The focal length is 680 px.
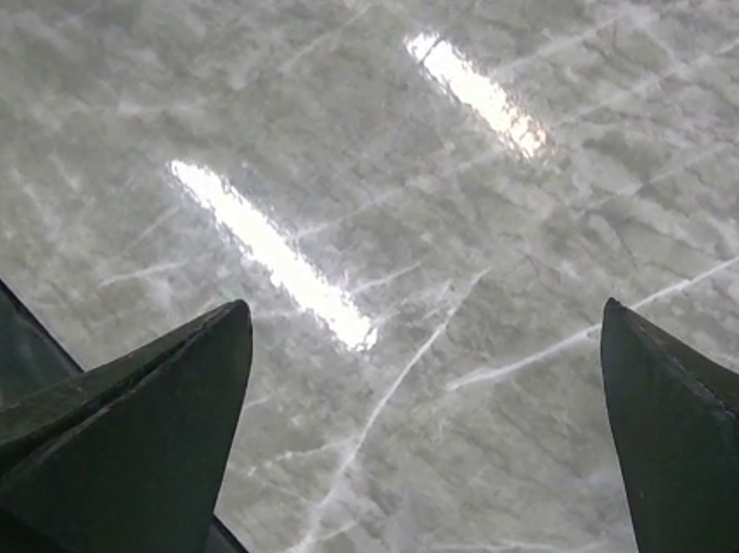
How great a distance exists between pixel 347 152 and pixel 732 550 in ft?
0.731

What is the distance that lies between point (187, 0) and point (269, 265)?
121mm

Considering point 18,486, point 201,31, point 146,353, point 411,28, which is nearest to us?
point 18,486

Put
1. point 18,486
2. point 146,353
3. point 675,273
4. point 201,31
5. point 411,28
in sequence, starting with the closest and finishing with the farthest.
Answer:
1. point 18,486
2. point 146,353
3. point 675,273
4. point 411,28
5. point 201,31

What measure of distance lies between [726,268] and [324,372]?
160 mm

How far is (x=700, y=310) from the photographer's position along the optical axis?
242 mm

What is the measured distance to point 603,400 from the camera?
251 mm

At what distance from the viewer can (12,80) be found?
1.038ft

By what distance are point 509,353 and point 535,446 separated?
1.43 inches

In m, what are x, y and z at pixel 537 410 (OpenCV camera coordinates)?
(0.064, 0.051, 0.257)

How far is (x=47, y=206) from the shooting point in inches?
12.22

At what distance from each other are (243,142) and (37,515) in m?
0.225

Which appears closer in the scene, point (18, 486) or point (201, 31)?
point (18, 486)

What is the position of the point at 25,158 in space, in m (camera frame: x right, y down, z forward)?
(-0.151, -0.053, 0.314)

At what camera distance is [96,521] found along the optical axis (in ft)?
0.299

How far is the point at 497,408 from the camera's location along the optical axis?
10.25 inches

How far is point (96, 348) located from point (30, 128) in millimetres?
102

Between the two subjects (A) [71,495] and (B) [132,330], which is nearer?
(A) [71,495]

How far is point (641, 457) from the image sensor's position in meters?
0.114

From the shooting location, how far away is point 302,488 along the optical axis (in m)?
0.279

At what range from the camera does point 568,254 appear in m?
0.254

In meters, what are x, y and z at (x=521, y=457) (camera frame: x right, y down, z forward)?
(0.058, 0.069, 0.258)

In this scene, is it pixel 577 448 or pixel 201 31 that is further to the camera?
pixel 201 31
